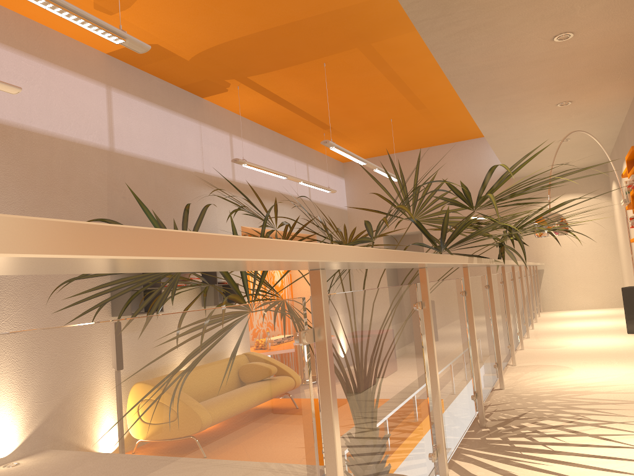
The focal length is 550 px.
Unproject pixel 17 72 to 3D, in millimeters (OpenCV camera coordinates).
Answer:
(-2654, -1466, 4858)

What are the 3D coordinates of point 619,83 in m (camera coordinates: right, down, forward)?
(3.04, -1.55, 5.52)

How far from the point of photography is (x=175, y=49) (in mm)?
5932

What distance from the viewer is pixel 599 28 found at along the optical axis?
165 inches

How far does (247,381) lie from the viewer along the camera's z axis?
0.97 metres

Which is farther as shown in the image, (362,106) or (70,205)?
(362,106)

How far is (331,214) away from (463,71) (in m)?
6.49

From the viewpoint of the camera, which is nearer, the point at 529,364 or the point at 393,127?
the point at 529,364

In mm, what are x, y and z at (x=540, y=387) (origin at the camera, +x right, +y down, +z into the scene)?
(1559, 1044, 3835)

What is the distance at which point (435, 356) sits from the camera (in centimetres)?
211

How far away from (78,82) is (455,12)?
3.76m

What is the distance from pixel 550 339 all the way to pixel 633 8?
12.1ft

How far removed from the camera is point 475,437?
2795mm

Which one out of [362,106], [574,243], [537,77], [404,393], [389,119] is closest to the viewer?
[404,393]

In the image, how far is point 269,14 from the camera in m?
5.35

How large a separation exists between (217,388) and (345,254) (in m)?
0.31

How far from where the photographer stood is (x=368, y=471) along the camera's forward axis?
1442 mm

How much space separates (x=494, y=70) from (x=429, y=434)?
12.4ft

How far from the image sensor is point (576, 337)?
631cm

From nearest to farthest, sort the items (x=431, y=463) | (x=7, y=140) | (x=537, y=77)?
(x=431, y=463), (x=7, y=140), (x=537, y=77)

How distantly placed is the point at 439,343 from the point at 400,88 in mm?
5985

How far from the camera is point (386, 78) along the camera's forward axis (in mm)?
7295

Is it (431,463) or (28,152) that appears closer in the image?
(431,463)
